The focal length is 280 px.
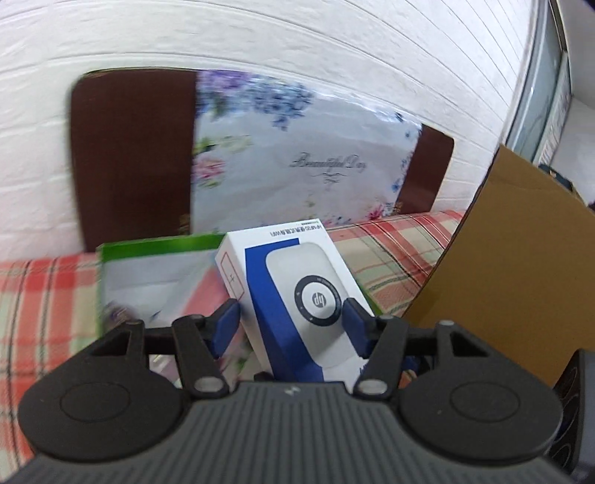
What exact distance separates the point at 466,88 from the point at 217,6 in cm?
68.1

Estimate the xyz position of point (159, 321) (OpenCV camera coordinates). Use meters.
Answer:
(-0.121, 0.076, 0.230)

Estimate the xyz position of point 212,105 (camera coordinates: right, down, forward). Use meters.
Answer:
(-0.096, -0.167, 0.308)

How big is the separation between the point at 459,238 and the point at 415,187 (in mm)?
427

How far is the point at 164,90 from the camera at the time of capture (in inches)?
10.65

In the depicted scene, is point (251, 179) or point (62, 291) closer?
point (62, 291)

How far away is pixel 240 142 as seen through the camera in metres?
0.356

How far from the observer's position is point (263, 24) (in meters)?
0.288

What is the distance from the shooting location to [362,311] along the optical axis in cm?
12.3

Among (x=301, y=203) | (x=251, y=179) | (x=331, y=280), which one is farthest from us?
(x=301, y=203)

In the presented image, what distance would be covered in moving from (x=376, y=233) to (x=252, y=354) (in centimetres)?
40.6

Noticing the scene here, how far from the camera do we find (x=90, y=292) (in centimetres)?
27.5

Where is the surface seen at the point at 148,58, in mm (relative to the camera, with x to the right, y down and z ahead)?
(-169, -217, 248)

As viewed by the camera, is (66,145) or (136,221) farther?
(136,221)

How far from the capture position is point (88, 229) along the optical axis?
1.026ft

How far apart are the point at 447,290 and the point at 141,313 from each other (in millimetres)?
351

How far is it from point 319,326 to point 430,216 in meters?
0.703

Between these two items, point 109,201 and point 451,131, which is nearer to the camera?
point 109,201

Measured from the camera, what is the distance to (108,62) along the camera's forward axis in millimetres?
222

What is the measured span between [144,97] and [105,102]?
0.160 feet

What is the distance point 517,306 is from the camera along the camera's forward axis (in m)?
0.203

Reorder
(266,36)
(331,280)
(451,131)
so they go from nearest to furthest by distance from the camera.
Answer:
1. (331,280)
2. (266,36)
3. (451,131)

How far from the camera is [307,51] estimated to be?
0.343 metres
